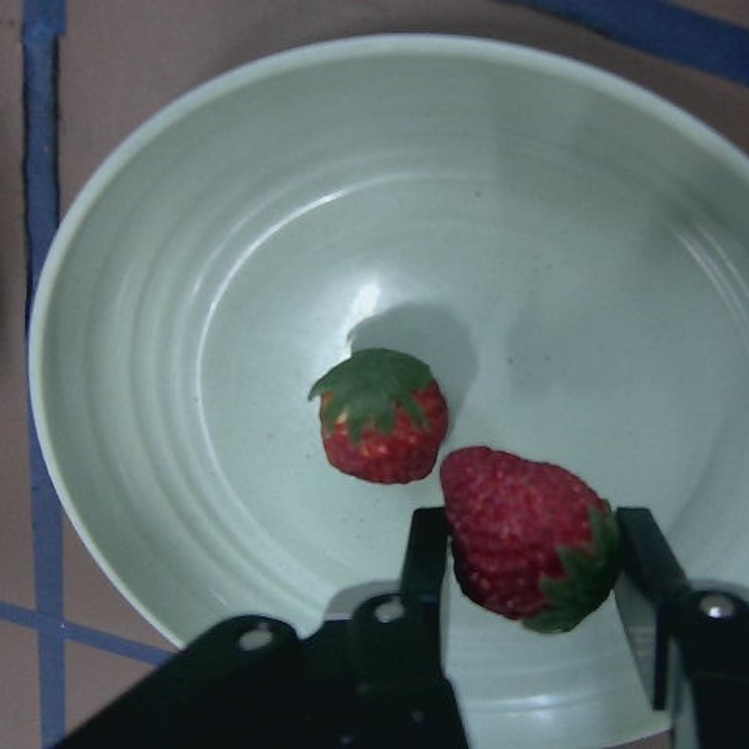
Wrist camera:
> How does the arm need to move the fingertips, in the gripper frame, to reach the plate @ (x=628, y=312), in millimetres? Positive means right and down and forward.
(+22, -49, +20)
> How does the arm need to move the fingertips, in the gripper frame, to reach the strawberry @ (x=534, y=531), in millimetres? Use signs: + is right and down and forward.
(-1, -13, -19)
